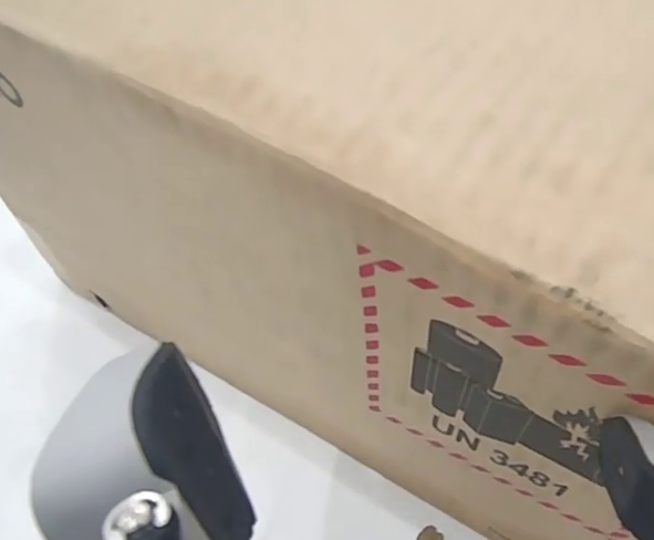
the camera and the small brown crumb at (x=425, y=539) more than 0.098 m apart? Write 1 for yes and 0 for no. 1
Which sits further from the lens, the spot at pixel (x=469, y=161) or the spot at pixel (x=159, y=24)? The spot at pixel (x=159, y=24)
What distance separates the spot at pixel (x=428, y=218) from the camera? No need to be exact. About 0.10 m
